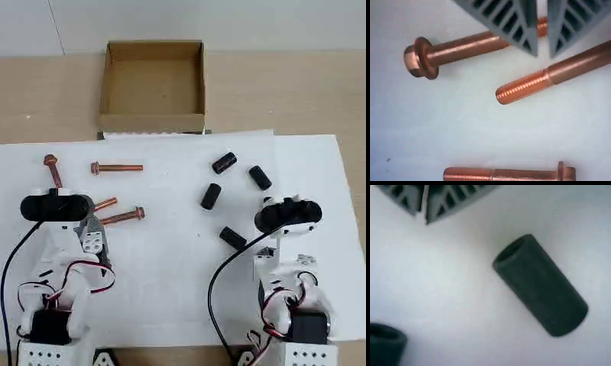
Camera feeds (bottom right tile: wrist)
[INFO] the sleeve at 540,285 breadth (meters): 0.019
[INFO] the sleeve at 540,285 measured length (meters): 0.042
[INFO] the sleeve at 540,285 depth estimate (meters): 0.063
